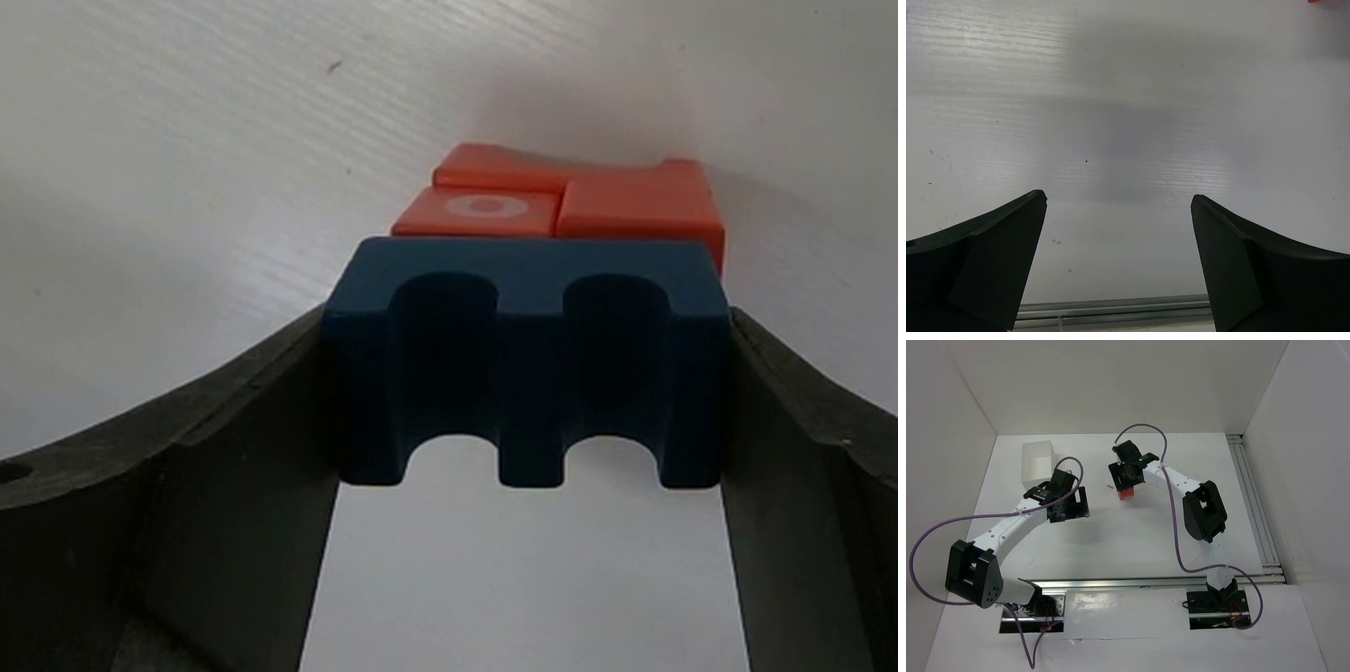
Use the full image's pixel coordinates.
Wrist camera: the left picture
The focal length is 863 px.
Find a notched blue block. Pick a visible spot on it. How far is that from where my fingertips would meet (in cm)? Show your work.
Where the fingertips would meet: at (531, 325), depth ≈ 14.9 cm
Notched blue block: at (528, 353), depth ≈ 12.5 cm
Forward = object depth - fingertip depth = 12.5 - 14.9 = -2.4 cm
Right of the fingertips ≈ 0.1 cm
Down from the fingertips ≈ 0.1 cm
Straight-line distance = sqrt(forward^2 + right^2 + down^2) = sqrt((-2.4)^2 + 0.1^2 + 0.1^2) = 2.4 cm
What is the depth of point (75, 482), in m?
0.070
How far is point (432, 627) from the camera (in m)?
0.250
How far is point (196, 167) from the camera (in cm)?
21.4
